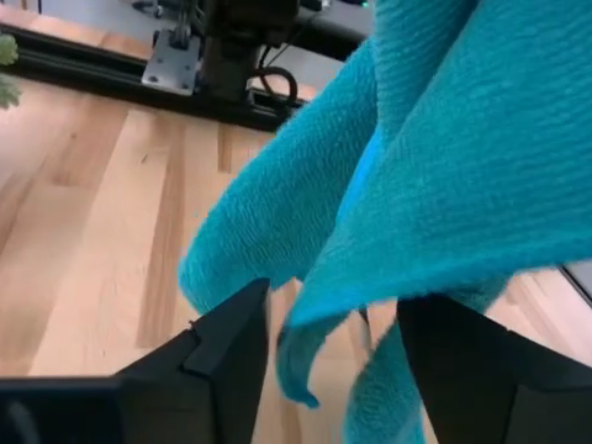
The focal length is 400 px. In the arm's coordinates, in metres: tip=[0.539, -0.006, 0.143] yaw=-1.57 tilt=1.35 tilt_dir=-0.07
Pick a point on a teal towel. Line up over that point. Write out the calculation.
Teal towel: pixel (522, 174)
Spot straight below the gripper: (336, 295)
Offset right in the image ~ 0.009 m
Offset up in the image ~ -0.026 m, ignoring height (the point only appears above the landing spot because of the viewpoint)
Image right, in the arm's axes = (cos(yaw), sin(yaw)) = (cos(-1.57), sin(-1.57)) = (0.001, -1.000)
Image up, in the arm's axes = (-sin(yaw), cos(yaw)) = (1.000, 0.001)
Move = offset right * image right + offset up * image up = 0.009 * (0.001, -1.000) + (-0.026) * (1.000, 0.001) = (-0.026, -0.009) m
New position = tip + move = (0.539, -0.006) + (-0.026, -0.009) = (0.513, -0.015) m
Length of the move = sqrt((-0.026)**2 + (-0.009)**2) = 0.028 m
Lined up before the move (within 0.02 m)? 0.028 >= 0.02, so no
